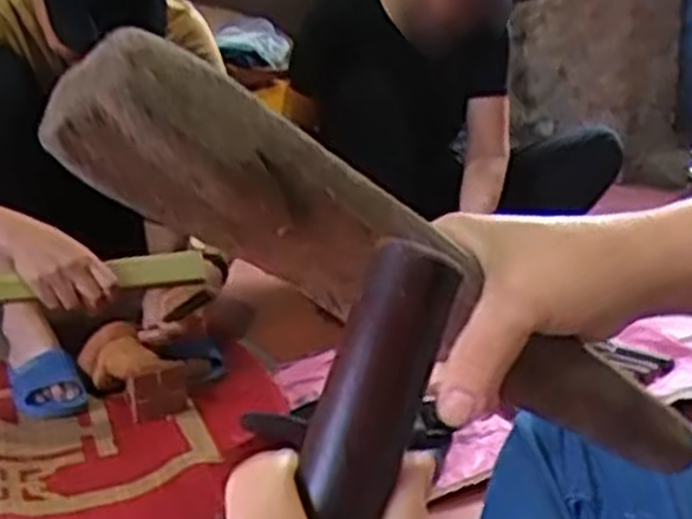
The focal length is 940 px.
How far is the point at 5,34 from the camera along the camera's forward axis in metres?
1.17

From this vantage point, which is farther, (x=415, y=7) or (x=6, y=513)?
(x=415, y=7)

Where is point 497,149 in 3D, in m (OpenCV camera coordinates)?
(0.266, -0.194, 1.648)

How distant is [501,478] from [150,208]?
1.085 ft

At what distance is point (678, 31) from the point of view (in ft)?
8.75

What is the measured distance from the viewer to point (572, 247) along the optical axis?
13.78 inches

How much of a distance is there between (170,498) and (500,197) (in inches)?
32.52

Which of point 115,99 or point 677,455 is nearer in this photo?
point 115,99

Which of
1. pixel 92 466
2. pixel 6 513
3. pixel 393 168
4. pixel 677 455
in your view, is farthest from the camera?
pixel 393 168

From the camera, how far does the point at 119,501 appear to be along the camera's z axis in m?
1.04

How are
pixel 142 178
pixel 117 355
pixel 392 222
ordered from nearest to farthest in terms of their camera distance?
pixel 142 178, pixel 392 222, pixel 117 355

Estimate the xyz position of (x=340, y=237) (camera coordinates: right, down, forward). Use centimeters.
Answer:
(-0.2, -0.7, 31.4)

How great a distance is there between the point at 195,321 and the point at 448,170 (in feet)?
1.96

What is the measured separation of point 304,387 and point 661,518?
824mm

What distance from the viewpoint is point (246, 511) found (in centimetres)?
21.3

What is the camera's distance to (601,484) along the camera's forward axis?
532 mm

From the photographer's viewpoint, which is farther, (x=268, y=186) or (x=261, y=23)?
(x=261, y=23)

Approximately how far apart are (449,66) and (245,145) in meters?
1.22

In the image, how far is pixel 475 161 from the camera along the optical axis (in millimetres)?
1623

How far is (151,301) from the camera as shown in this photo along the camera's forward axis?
4.250ft

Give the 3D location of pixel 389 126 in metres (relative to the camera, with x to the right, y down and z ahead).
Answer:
(0.068, -0.208, 1.479)

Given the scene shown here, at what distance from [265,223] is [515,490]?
1.047ft

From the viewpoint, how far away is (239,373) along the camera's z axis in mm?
1355
